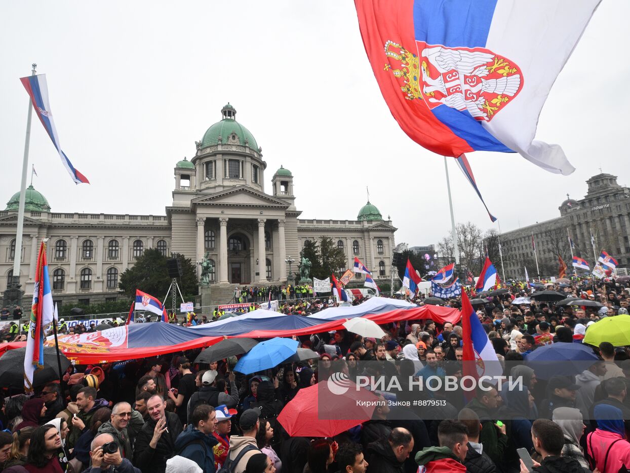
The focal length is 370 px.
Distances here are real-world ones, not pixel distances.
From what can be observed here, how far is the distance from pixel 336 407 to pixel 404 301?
11044 millimetres

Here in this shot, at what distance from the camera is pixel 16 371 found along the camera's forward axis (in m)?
5.50

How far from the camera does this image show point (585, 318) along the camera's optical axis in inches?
395

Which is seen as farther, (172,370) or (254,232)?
(254,232)

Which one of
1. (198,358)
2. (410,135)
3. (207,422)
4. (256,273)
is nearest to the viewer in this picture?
(207,422)

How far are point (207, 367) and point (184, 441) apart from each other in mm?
4664

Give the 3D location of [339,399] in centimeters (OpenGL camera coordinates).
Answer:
(25, -169, -383)

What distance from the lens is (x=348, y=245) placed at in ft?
205

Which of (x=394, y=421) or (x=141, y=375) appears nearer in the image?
(x=394, y=421)

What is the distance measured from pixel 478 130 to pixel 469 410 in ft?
10.2

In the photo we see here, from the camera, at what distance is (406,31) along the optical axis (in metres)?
5.09

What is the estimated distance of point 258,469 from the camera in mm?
3052

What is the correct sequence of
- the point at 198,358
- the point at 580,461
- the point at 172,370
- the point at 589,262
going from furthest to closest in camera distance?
the point at 589,262, the point at 172,370, the point at 198,358, the point at 580,461

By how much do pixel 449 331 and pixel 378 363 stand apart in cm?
342

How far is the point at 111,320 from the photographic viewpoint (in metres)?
24.0

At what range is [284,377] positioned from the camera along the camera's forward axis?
6.54 meters

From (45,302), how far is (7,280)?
1975 inches

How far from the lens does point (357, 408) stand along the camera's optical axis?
3.74 meters

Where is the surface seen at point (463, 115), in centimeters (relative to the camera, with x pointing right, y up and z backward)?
(182, 149, -453)

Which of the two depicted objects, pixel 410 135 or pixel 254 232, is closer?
pixel 410 135

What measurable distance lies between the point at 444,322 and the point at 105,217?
5076 centimetres

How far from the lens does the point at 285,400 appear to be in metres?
6.12

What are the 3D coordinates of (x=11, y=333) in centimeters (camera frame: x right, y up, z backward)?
(-1191, -380, -1461)
